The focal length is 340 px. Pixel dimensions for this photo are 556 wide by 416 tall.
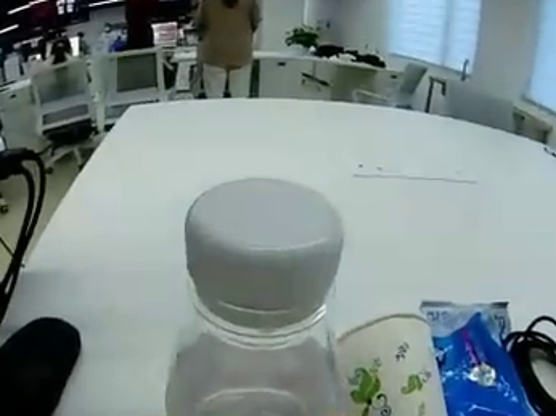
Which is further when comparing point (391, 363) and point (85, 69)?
point (85, 69)

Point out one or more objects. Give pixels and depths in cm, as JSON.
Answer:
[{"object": "white table", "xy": [453, 244], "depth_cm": 38.9}]

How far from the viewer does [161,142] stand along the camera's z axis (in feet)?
2.106

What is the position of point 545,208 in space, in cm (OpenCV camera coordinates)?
(57.3, -3.4, 56.5)

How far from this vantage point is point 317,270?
2.38 inches

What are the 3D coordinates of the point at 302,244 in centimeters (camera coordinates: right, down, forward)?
(0.4, 0.6, 5.8)

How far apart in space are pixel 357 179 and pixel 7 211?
7.809 feet

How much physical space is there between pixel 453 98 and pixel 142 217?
1.689 metres

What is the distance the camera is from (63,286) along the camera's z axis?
0.900 feet

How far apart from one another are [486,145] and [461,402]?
98.5cm

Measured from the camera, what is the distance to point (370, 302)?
0.289m

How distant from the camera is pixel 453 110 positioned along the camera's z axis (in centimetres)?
152.7

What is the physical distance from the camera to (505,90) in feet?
7.923

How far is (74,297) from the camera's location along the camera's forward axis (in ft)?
0.862

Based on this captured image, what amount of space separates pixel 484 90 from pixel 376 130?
1.225 meters

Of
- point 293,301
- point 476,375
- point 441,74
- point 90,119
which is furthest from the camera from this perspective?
point 441,74

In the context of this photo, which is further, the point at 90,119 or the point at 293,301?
the point at 90,119

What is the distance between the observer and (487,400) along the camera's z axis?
16.6 centimetres
